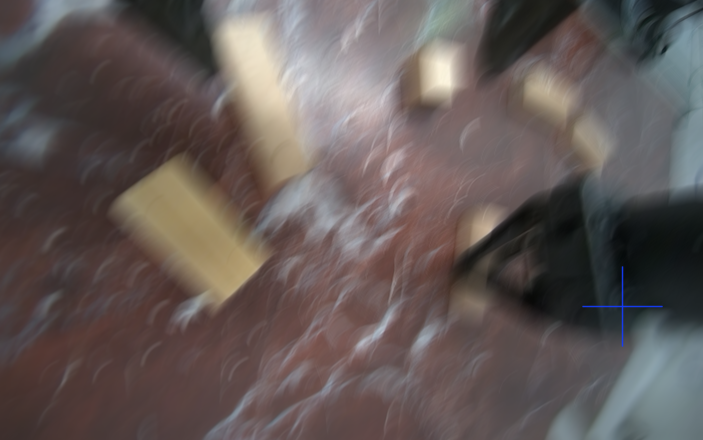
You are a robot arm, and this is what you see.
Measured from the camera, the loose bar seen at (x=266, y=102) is 0.134 m away.
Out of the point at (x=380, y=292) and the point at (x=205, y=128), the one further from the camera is the point at (x=380, y=292).
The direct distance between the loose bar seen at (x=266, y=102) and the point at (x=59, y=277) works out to 0.114 m.
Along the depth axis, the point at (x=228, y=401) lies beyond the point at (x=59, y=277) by 0.029 m.
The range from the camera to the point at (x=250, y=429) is 0.145 m.
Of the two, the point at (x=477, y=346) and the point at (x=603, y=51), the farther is the point at (x=603, y=51).
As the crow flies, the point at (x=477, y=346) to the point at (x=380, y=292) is 0.115 m.
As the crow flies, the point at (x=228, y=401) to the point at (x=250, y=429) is 0.021 m.
